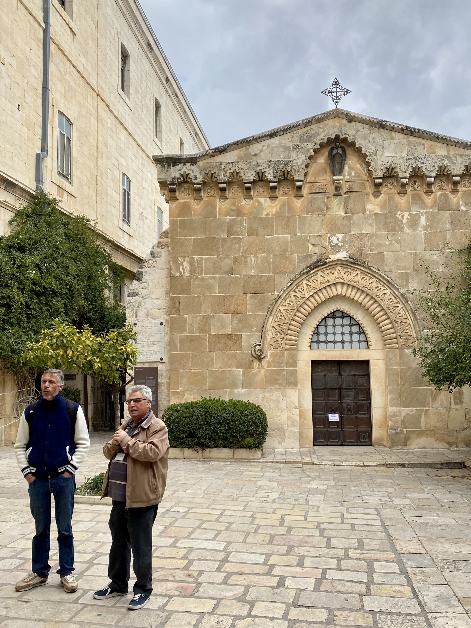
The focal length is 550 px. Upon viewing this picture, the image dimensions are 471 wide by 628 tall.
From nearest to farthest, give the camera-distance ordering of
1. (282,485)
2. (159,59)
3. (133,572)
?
(133,572) → (282,485) → (159,59)

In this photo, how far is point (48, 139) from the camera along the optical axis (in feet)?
49.8

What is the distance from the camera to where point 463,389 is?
40.0 feet

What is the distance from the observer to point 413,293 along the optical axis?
41.0 ft

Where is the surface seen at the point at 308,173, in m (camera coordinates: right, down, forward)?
(1.73, -3.32, 12.98)

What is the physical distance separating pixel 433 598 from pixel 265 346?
28.0 ft

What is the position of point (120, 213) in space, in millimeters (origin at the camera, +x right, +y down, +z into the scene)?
(-4175, -3670, 20176)

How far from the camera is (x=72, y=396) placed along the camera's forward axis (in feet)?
51.4

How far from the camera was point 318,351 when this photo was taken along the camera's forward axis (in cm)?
1283

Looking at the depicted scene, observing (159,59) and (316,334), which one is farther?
(159,59)

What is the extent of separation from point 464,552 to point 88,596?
3.59 meters

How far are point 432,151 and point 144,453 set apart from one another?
11254 millimetres

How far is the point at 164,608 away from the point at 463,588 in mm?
2436

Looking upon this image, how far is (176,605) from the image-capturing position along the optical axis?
4142mm

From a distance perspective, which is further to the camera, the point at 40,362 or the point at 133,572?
the point at 40,362

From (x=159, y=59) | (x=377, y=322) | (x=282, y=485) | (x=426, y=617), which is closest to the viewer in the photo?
(x=426, y=617)

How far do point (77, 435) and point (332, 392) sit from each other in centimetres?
904

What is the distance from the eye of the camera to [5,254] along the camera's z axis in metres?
12.9

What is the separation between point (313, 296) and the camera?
501 inches

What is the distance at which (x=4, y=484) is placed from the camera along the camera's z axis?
8497mm

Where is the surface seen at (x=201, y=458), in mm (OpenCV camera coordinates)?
(-696, 2986, 11344)

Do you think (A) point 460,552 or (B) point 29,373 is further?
(B) point 29,373

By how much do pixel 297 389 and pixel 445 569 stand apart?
7.68 metres
